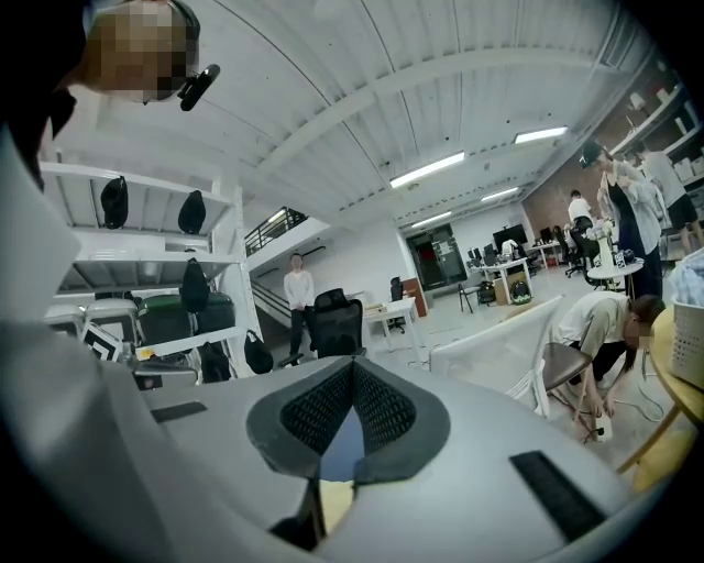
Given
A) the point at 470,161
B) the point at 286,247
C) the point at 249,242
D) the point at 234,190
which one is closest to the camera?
the point at 234,190

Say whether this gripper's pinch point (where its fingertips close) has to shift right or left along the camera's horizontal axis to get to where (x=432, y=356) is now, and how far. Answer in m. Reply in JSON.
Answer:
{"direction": "right", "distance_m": 0.195}

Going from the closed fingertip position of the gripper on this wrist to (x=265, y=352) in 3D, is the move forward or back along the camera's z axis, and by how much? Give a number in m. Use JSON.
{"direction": "forward", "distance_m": 0.756}

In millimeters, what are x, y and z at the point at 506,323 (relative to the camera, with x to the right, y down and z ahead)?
(369, 116, 312)

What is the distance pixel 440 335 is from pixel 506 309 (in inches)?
52.62

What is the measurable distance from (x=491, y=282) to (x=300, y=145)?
4.091 m

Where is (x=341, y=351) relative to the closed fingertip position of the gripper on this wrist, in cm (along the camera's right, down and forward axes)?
(-10.0, 58.3, 122.7)

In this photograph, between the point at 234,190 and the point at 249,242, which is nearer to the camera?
the point at 234,190

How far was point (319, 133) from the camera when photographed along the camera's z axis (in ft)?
4.648

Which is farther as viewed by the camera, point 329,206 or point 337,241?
point 337,241

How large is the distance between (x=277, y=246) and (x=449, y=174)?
4.615 meters

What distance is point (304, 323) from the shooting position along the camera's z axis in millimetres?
2254

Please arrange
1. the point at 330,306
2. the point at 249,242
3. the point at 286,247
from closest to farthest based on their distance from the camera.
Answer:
the point at 330,306 < the point at 286,247 < the point at 249,242

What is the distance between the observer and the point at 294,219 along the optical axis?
437.0 centimetres

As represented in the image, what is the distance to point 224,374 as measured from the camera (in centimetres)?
59.2

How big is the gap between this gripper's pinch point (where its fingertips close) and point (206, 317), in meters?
1.139

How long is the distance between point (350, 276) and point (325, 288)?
839 mm

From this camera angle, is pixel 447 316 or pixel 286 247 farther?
pixel 286 247

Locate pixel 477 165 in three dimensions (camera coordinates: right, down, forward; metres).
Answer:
(2.600, -2.329, 2.634)

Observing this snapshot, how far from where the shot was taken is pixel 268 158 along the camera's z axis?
1704 mm

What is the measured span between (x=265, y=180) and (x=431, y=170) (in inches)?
95.46

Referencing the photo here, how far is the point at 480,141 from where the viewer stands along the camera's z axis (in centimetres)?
199.0

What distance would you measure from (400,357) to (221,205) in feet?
8.536

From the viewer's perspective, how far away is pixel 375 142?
6.378ft

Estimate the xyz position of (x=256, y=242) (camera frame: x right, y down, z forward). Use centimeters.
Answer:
(-312.2, -108.1, 485.2)

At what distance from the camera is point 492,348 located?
1.119 feet

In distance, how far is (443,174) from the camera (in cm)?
287.4
